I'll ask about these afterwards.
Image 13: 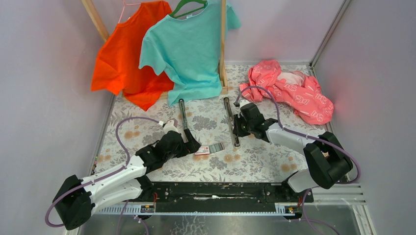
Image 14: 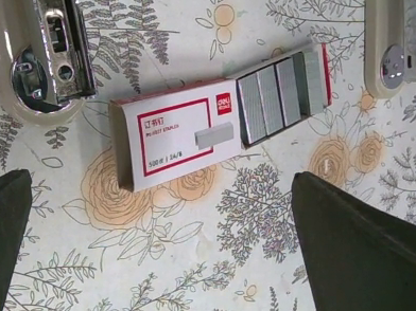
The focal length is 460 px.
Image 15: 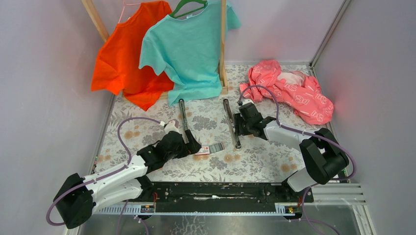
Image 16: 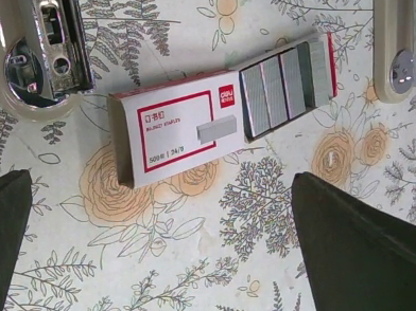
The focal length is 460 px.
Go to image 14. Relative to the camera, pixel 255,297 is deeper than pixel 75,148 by 90 mm.
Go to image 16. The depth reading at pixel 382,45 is 288 mm.
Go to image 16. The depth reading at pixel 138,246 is 219 mm.
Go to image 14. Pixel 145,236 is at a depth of 226 mm.
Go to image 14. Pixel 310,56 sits 254 mm from the camera.
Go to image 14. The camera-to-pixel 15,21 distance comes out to 159 mm.
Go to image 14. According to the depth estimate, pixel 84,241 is 206 mm from the camera.
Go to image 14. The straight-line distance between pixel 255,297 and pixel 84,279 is 116 mm.
